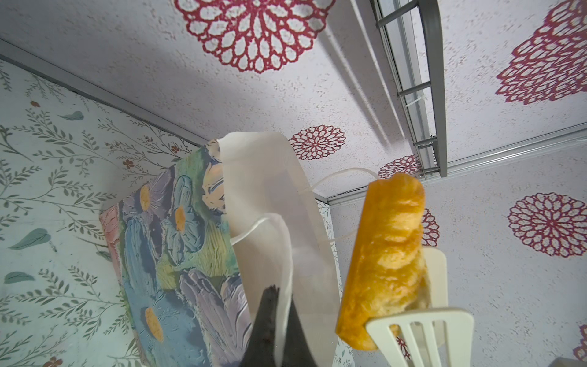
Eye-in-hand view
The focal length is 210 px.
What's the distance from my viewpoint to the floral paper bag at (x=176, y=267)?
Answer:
17.0cm
